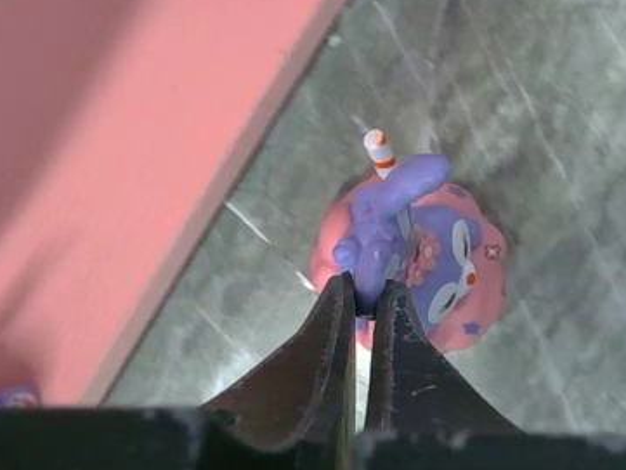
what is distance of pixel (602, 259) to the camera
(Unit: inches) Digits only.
8.1
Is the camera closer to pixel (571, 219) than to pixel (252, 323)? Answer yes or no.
Yes.
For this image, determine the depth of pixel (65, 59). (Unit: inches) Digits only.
9.4
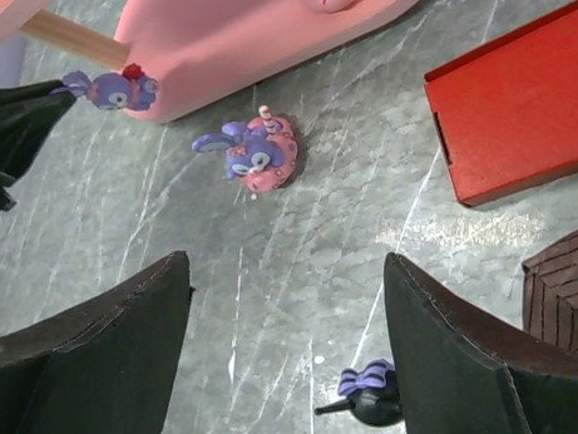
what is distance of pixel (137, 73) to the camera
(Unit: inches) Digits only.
17.0
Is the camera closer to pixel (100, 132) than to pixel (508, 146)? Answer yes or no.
No.
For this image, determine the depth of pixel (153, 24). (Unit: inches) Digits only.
19.5
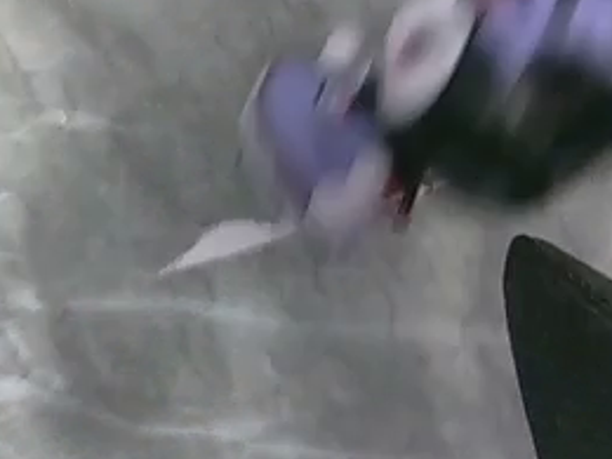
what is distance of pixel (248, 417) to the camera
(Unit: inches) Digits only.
7.3
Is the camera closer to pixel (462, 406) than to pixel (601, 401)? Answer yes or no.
No.
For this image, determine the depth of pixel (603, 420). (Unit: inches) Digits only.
4.2
